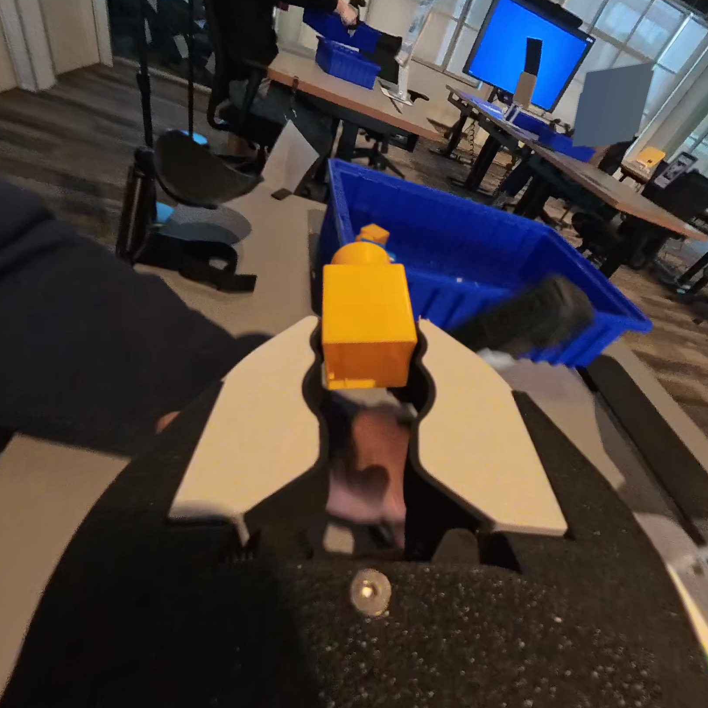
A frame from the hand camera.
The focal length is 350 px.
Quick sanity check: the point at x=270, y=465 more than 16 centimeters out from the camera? No
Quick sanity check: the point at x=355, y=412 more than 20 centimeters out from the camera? Yes
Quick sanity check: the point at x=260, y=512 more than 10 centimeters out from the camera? No
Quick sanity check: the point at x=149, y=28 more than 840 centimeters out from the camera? No
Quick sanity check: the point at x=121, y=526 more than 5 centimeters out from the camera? Yes
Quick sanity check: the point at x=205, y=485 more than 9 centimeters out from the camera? No
